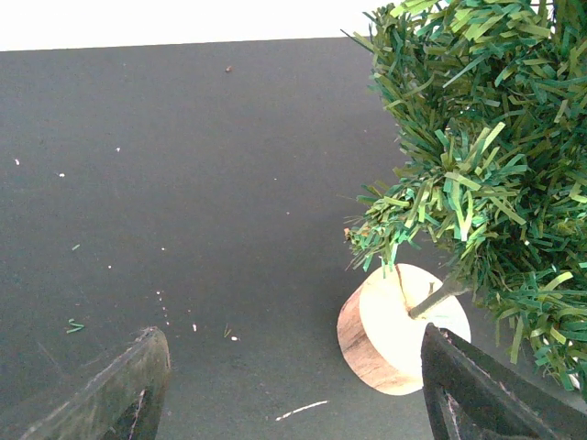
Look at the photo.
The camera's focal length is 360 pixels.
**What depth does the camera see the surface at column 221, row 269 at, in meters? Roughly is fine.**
Estimated at 0.31 m.

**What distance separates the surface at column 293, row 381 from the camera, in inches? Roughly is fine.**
11 in.

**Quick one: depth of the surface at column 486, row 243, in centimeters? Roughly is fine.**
About 15 cm.

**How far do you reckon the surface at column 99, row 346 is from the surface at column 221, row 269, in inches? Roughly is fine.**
They're about 4 in apart.

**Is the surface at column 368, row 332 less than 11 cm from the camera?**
No.

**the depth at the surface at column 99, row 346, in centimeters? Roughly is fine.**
About 25 cm.

